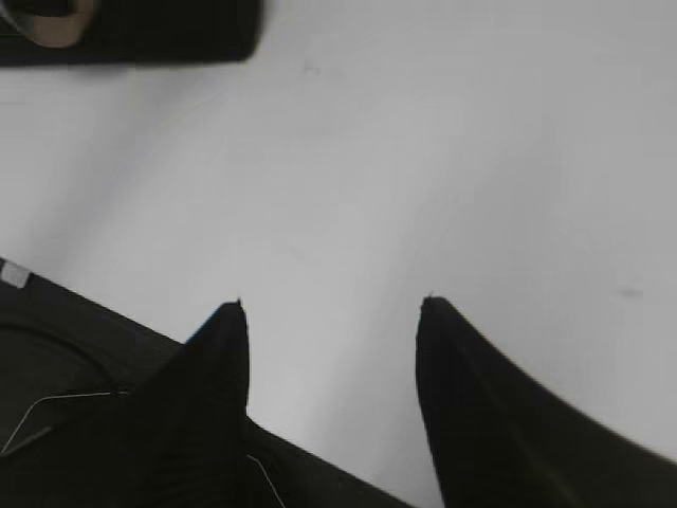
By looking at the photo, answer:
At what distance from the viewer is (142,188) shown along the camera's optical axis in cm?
41.2

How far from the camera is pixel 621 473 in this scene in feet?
0.199

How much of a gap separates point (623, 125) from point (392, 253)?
0.696ft

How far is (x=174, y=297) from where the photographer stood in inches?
14.94

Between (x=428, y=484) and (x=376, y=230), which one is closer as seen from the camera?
(x=428, y=484)

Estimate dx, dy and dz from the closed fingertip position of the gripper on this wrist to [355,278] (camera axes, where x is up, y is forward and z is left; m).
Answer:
(-0.007, 0.257, -0.012)

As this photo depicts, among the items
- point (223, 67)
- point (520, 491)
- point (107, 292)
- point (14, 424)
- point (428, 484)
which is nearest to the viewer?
point (520, 491)

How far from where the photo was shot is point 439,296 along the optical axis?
36.8 centimetres

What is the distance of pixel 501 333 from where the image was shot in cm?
36.0

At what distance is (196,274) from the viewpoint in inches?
15.16

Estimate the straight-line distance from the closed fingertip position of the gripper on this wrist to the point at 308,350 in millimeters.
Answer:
248

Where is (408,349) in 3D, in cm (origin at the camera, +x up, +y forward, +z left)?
(-7.9, 35.9, -4.7)

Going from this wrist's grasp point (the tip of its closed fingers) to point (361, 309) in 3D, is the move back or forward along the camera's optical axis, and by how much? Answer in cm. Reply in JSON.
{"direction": "forward", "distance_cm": 24.9}

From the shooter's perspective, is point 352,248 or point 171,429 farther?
point 352,248

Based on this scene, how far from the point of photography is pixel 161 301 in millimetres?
379

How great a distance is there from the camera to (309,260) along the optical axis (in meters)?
0.385

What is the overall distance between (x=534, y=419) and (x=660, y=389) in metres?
0.333

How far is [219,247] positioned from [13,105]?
0.230 meters

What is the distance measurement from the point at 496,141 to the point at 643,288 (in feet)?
0.492

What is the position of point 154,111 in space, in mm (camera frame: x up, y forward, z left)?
(103, 438, 156)

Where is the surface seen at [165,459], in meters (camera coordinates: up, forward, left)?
(-0.027, 0.063, 0.021)

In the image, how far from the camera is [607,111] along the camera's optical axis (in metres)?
0.419

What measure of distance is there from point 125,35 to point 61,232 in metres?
0.170

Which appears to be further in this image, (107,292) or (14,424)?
(14,424)

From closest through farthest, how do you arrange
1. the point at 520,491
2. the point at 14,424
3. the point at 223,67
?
the point at 520,491, the point at 223,67, the point at 14,424

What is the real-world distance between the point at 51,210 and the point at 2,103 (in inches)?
4.69

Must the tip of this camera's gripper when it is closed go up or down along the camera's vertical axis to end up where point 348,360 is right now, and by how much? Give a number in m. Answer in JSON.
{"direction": "down", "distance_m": 0.061}
